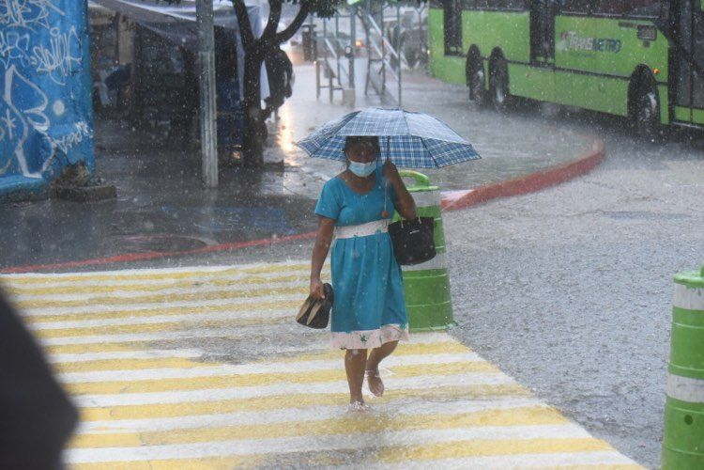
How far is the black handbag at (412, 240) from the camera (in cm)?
592.2
